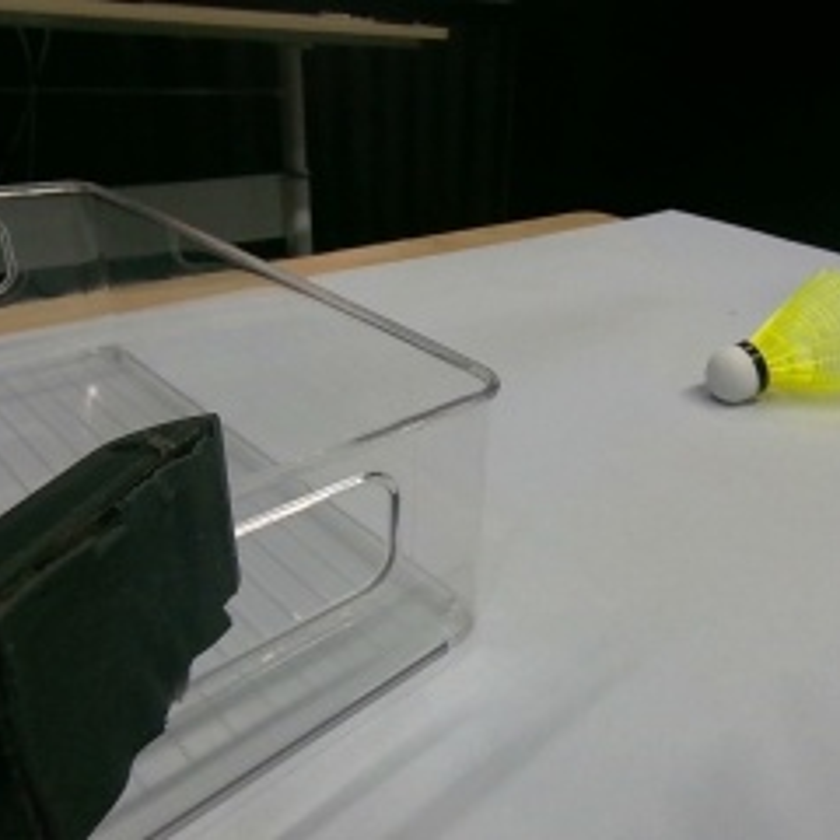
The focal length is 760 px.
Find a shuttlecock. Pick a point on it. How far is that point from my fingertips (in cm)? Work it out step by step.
Where the fingertips would meet: at (600, 471), depth: about 11.4 cm
Shuttlecock: at (817, 351), depth: about 36.2 cm
Forward = object depth - fingertip depth = 36.2 - 11.4 = 24.8 cm
Right of the fingertips: about 12.5 cm
Down from the fingertips: about -4.0 cm
Distance = sqrt(forward^2 + right^2 + down^2) = sqrt(24.8^2 + 12.5^2 + (-4.0)^2) = 28.1 cm
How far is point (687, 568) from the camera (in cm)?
25.4
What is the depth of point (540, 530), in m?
0.27
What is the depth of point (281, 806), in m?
0.17
